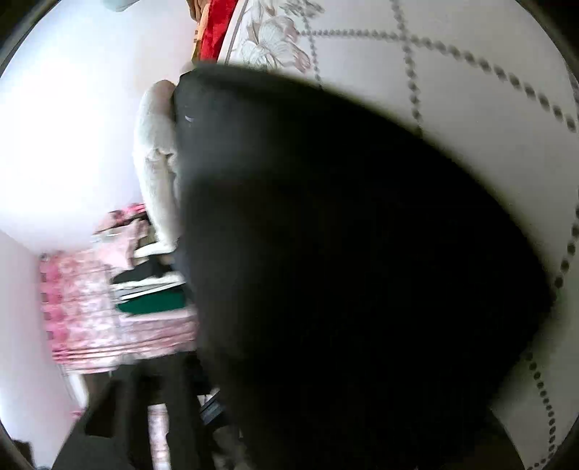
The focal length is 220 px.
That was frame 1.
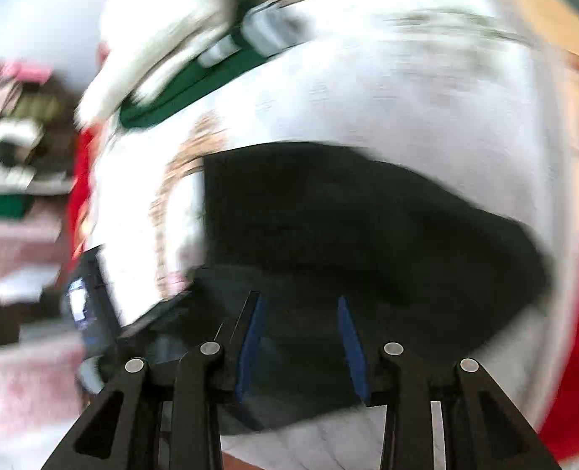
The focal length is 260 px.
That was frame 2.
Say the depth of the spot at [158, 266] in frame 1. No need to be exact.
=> About 1.4 meters
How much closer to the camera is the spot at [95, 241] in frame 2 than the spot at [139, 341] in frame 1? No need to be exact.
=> 1.3 meters
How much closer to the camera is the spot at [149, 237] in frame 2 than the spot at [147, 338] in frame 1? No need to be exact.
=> 1.4 meters
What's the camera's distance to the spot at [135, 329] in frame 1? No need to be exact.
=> About 1.7 meters
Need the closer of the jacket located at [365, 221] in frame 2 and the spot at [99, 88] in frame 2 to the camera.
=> The jacket located at [365, 221] in frame 2
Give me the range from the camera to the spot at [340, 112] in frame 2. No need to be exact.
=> About 0.2 meters
